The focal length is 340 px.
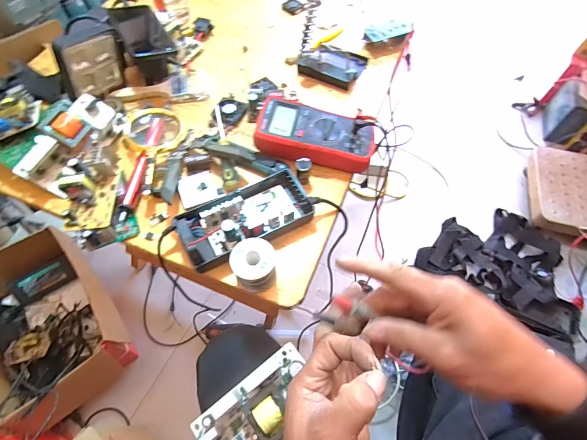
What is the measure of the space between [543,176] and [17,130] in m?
1.345

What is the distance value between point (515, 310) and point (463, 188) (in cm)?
43.5

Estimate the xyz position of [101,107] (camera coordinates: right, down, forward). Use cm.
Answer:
(-31.4, -18.4, 55.2)

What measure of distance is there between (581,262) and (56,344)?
58.95 inches

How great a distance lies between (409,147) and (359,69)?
101.4 cm

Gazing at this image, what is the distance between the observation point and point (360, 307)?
0.944ft

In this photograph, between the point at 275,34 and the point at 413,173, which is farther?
the point at 413,173

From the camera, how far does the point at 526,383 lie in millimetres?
231

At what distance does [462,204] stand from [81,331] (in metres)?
1.180

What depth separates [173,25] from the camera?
67.4 centimetres

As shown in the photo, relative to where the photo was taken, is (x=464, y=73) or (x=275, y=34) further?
(x=464, y=73)

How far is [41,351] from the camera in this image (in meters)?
0.811

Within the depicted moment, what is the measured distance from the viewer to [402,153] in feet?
4.012

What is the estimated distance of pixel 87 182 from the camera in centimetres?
45.3

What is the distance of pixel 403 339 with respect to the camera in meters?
0.269

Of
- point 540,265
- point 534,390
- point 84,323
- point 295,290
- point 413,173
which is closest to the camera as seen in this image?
point 534,390

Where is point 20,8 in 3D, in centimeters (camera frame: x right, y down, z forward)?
(-83.0, -64.3, 102.7)

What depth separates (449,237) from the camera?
1.037 meters

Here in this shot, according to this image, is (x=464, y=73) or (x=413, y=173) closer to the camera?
(x=413, y=173)

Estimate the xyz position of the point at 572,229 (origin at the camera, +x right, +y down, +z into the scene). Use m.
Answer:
(0.820, 0.028, 0.994)

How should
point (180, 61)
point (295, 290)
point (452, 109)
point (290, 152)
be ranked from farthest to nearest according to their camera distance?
point (452, 109) → point (180, 61) → point (290, 152) → point (295, 290)

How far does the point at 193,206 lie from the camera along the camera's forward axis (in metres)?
0.485

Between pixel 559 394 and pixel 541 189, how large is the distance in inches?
41.73
